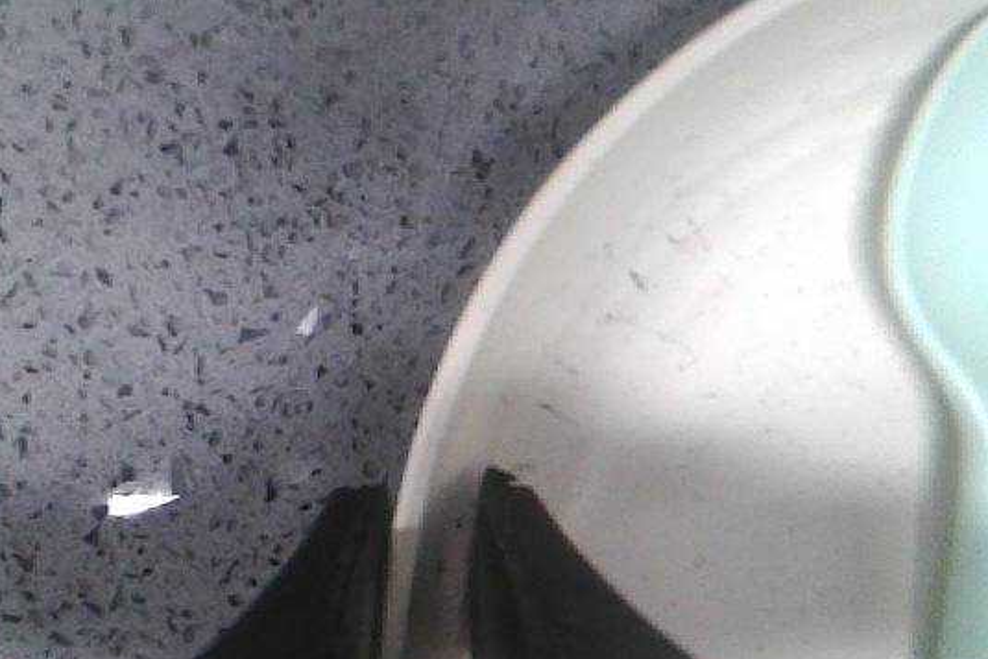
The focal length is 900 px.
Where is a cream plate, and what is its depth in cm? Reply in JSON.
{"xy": [676, 353], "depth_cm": 13.1}
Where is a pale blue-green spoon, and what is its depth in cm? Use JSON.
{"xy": [951, 251], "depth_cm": 12.9}
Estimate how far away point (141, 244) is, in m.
0.130
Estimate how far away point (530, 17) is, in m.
0.130
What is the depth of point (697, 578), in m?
0.134
